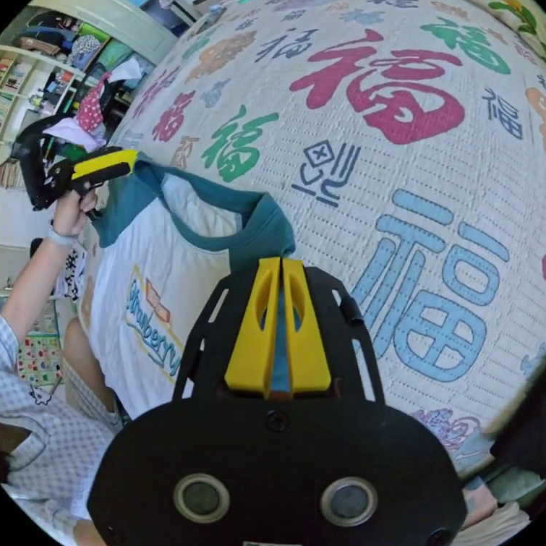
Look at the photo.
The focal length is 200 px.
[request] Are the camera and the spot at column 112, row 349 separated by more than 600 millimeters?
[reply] no
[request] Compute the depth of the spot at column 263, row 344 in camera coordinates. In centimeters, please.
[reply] Seen from the camera, the spot at column 263, row 344 lies at a depth of 7.2 centimeters.
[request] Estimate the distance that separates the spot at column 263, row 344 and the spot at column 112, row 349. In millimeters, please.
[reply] The estimated distance from the spot at column 112, row 349 to the spot at column 263, row 344 is 504 millimeters.
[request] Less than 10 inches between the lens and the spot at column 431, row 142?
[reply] yes
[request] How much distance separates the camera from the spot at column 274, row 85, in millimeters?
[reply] The spot at column 274, row 85 sits 191 millimeters from the camera.
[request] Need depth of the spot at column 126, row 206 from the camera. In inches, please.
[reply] Looking through the camera, the spot at column 126, row 206 is about 13.1 inches away.
